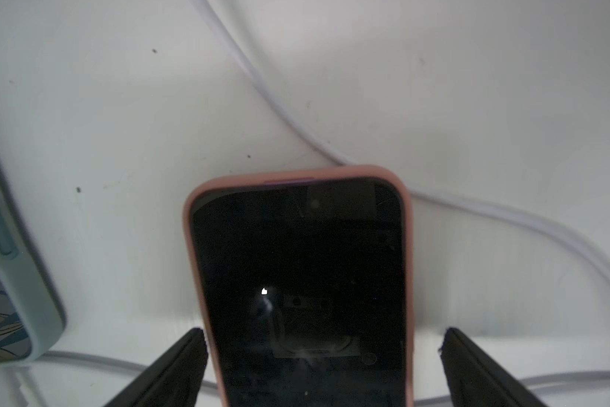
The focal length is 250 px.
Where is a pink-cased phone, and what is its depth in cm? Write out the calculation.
Pixel: (299, 280)
Opposite edges: (198, 297), (413, 294)
Size in pixels = √((413 − 198)² + (297 − 294)²) = 215 px
Physical size ≈ 7.5 cm
Distance = focal length × physical size / size in pixels = 250 × 7.5 / 215 = 8.7 cm
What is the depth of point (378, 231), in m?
0.080
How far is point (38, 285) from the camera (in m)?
0.103
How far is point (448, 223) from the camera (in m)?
0.093
